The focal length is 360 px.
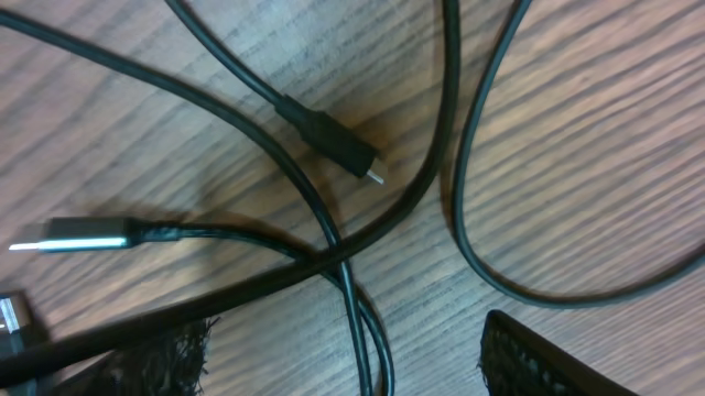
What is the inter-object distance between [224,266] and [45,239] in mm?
56

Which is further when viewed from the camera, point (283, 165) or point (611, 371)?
point (611, 371)

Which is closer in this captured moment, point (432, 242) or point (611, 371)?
point (432, 242)

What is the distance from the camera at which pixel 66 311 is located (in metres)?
0.13

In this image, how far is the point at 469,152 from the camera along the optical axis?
0.12m

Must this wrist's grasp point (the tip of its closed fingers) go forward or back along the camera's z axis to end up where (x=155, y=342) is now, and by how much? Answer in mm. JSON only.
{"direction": "back", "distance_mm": 24}

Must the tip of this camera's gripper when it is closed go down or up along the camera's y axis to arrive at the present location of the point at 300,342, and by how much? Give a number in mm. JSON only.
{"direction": "down", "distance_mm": 23}

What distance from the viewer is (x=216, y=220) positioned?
4.95 inches

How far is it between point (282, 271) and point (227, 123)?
5.5 centimetres

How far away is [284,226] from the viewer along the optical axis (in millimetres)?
128

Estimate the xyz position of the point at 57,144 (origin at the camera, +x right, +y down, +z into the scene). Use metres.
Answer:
(-0.095, -0.017, 0.116)

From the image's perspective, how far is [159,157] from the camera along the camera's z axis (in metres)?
0.12

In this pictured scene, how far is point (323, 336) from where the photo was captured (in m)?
0.14

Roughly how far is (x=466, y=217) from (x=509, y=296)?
38 millimetres

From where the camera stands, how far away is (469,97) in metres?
0.12

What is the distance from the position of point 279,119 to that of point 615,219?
131 millimetres

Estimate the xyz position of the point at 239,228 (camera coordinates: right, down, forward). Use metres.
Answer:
(-0.039, 0.011, 0.126)

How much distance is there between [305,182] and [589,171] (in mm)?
103

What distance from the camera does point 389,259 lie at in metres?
0.13

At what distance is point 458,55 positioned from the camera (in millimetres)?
113

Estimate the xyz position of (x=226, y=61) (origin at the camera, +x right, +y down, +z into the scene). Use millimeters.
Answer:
(-38, -42, 110)

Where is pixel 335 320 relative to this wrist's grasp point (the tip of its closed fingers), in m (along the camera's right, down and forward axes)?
(-0.005, 0.014, 0.044)

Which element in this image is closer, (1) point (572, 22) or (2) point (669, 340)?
(1) point (572, 22)

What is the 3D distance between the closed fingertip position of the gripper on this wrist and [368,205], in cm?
4.6

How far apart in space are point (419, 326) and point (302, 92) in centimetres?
9.9
